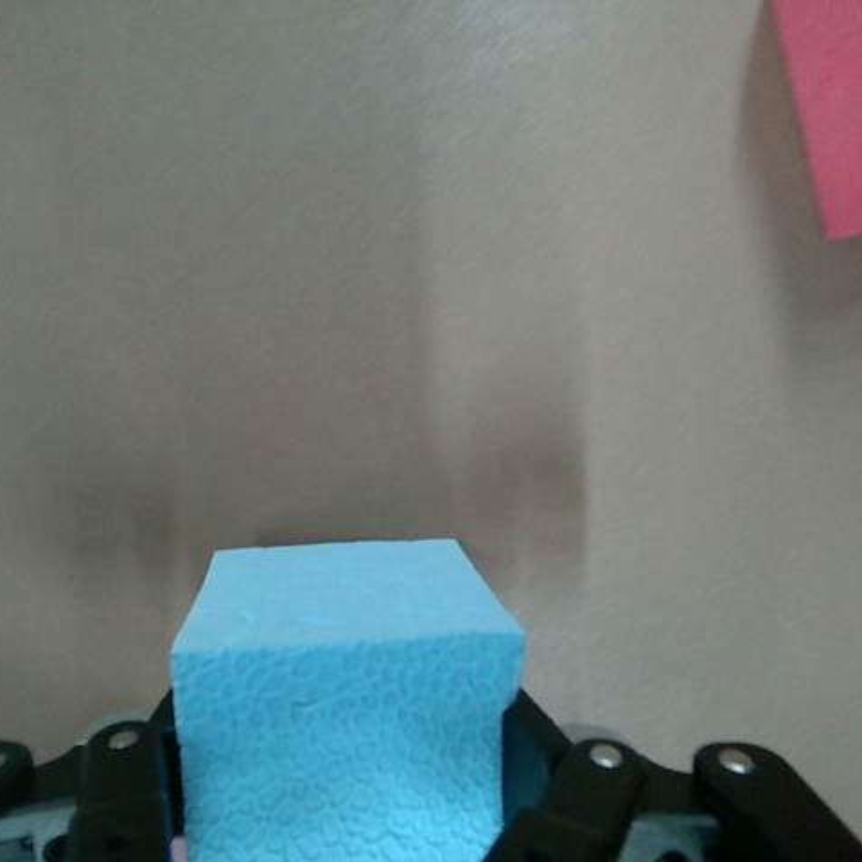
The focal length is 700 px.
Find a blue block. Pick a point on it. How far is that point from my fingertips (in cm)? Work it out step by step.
Where the fingertips would meet: pixel (351, 701), depth ≈ 16.4 cm
Blue block: pixel (347, 674), depth ≈ 11.4 cm
Ahead = object depth − fingertip depth = 11.4 − 16.4 = -5.0 cm
Right of the fingertips ≈ 0.2 cm
Down from the fingertips ≈ -2.3 cm
Straight-line distance = √(ahead² + right² + down²) = √((-5.0)² + 0.2² + (-2.3)²) = 5.5 cm
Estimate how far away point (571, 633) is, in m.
0.178
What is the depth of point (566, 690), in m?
0.180
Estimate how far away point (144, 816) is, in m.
0.089
